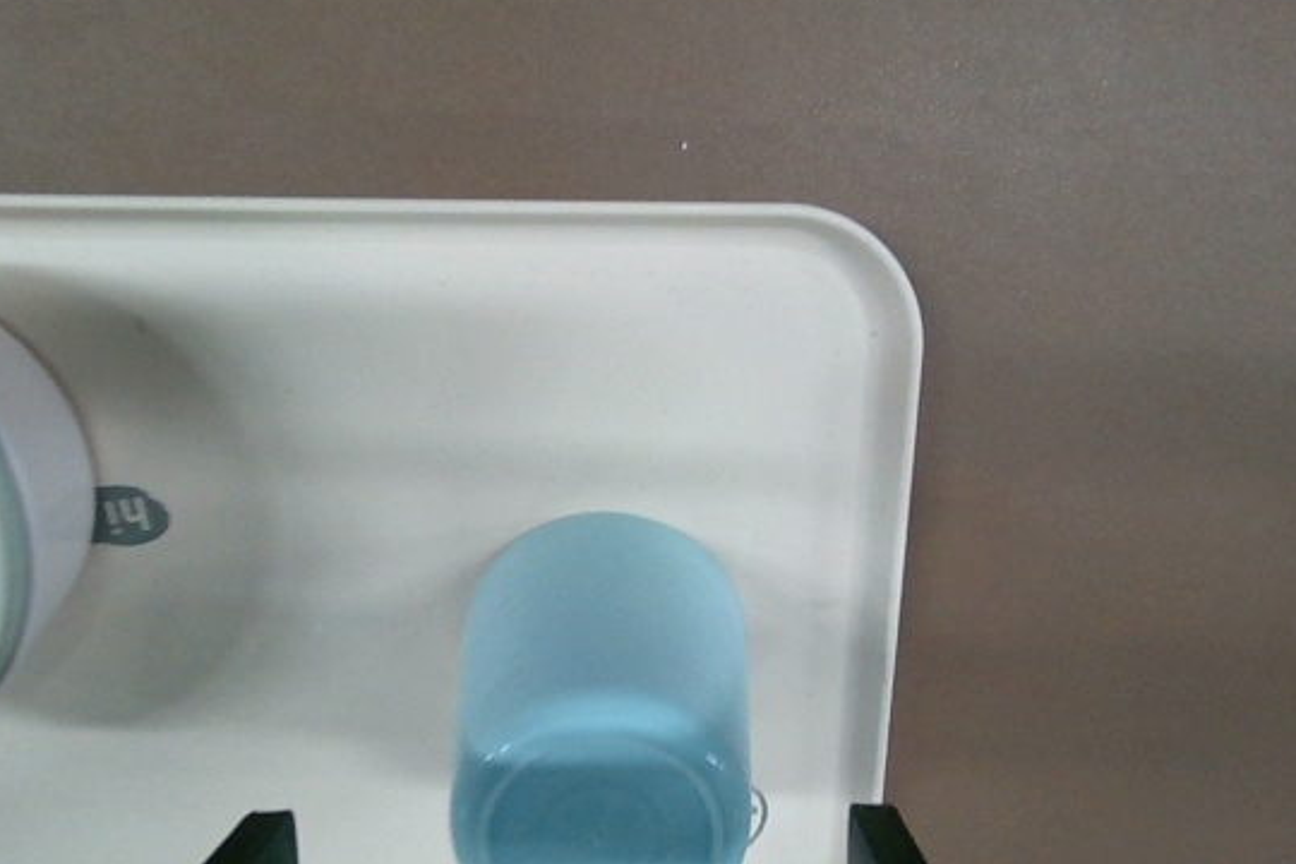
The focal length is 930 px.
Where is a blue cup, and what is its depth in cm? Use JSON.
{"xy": [601, 730], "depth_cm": 16.2}
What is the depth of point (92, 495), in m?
0.22
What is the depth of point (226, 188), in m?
0.22
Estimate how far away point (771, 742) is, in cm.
25.6
